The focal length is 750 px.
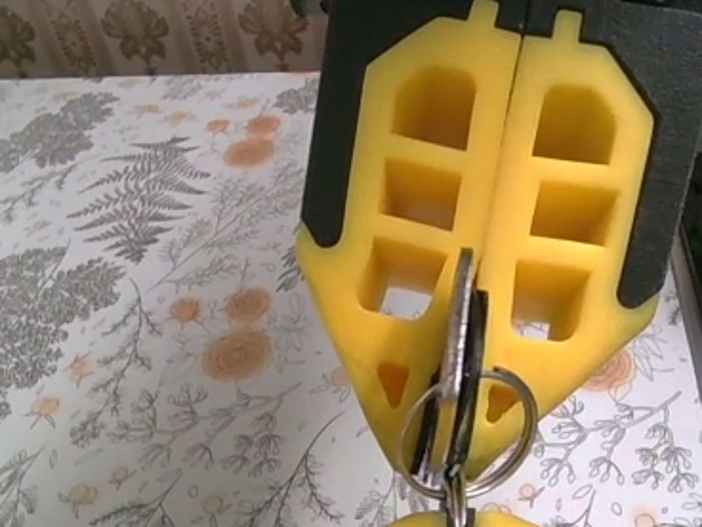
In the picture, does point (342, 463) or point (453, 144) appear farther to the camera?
point (342, 463)

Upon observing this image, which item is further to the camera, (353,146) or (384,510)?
(384,510)

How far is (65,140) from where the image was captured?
2.154 feet

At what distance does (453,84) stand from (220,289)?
0.394 metres

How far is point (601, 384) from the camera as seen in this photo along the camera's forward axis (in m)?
0.378

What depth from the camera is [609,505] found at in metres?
0.327

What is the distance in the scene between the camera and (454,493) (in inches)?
3.55

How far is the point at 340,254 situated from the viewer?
4.06 inches

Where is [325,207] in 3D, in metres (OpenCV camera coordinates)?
(-0.003, -0.008, 0.103)

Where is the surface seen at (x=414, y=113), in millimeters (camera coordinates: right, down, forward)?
(9, -21, 107)

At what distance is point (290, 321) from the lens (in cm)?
45.1

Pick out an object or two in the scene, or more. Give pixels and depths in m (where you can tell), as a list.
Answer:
- keyring (489, 403)
- thin flat grey metal key (462, 323): 0.092 m

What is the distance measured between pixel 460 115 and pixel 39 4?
772 millimetres

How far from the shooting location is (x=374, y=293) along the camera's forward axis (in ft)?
0.360

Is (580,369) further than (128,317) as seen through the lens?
No

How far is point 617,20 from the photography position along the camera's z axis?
0.094 meters

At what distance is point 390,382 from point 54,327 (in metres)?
0.417
